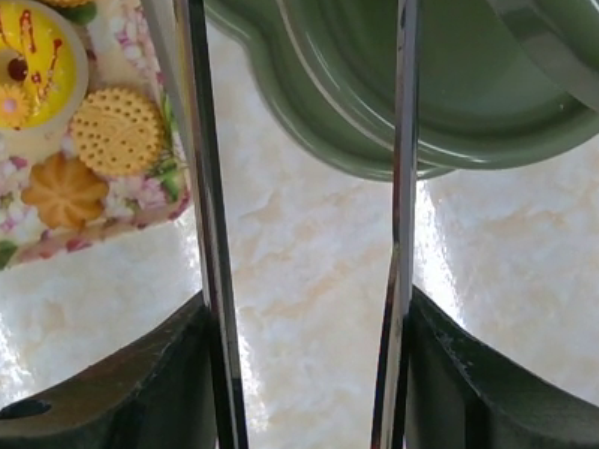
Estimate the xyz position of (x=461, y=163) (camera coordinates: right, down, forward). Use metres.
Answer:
(0.056, -0.021, 0.200)

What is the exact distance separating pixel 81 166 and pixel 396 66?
205 millimetres

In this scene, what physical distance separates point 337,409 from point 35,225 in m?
0.209

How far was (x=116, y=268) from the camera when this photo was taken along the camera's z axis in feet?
1.139

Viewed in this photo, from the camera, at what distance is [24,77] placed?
0.980 feet

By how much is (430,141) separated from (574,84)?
0.109m

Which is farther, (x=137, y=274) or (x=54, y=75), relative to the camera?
(x=137, y=274)

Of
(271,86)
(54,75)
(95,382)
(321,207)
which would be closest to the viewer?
(95,382)

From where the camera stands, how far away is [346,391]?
1.192 feet

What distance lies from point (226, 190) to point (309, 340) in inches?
4.05

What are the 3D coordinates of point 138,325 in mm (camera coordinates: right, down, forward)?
(-95, 60, 353)

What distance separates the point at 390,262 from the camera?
34.6cm

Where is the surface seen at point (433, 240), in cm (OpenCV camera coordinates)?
(8.1, 0.9, 34.9)

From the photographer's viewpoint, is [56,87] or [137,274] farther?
[137,274]

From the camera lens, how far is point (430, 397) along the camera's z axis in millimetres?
98

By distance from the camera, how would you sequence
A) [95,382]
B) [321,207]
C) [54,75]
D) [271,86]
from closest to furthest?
[95,382] → [54,75] → [271,86] → [321,207]

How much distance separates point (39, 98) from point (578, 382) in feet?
1.167

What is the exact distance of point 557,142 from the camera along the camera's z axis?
19.7 centimetres

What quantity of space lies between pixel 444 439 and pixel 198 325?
0.049m

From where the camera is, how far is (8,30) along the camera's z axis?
28.9 centimetres

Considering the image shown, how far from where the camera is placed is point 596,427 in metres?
0.063

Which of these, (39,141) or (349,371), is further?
(349,371)

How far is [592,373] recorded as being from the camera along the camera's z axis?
36.6 cm
